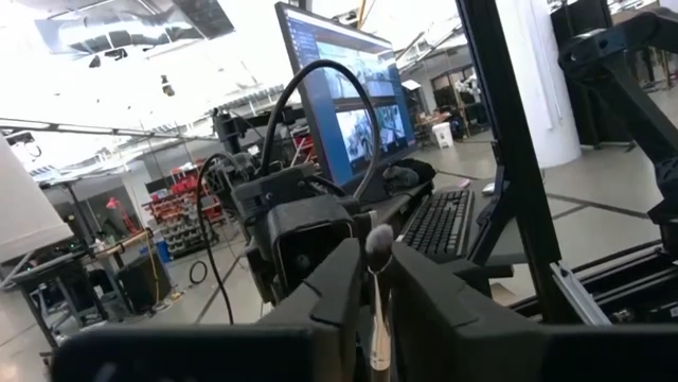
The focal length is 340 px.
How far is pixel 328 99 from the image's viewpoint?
78.9 centimetres

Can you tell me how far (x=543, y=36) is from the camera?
367.7 cm

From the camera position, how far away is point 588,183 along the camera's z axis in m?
3.27

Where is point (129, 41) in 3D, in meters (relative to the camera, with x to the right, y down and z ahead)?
(-2.328, -1.667, 3.724)

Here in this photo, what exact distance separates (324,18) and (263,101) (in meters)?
4.27

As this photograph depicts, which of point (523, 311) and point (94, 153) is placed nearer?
point (523, 311)

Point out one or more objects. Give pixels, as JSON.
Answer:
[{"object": "thin paintbrush", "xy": [378, 307]}]

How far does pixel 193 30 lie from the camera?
4.04 metres

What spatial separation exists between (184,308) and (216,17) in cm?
328.1

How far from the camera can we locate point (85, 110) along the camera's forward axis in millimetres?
4387

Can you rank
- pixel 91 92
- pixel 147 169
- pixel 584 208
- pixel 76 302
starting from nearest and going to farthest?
pixel 584 208 → pixel 76 302 → pixel 91 92 → pixel 147 169

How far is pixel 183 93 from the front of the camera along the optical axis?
481.1cm

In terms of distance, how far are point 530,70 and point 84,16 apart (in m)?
4.73

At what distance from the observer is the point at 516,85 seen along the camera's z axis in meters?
0.44

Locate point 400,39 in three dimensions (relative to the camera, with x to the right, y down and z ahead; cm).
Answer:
(87.8, -229.9, 510.1)

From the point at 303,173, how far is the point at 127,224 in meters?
5.26

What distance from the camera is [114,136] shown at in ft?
15.22

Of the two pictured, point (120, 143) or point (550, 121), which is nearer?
point (550, 121)
